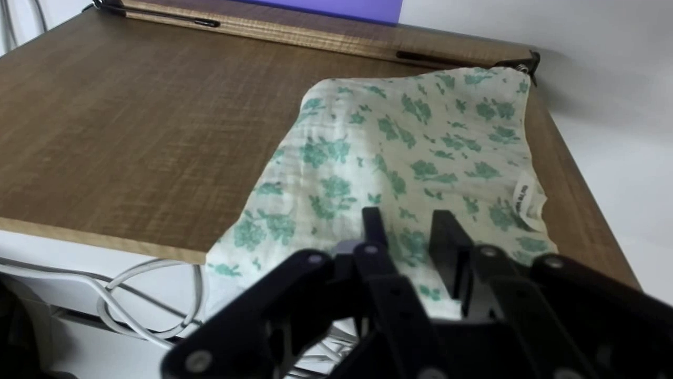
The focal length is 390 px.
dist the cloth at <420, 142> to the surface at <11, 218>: 21 cm
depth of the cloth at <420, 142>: 23 cm
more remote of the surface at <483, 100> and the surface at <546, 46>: the surface at <546, 46>
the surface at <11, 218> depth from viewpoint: 17 cm
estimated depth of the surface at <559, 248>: 19 cm
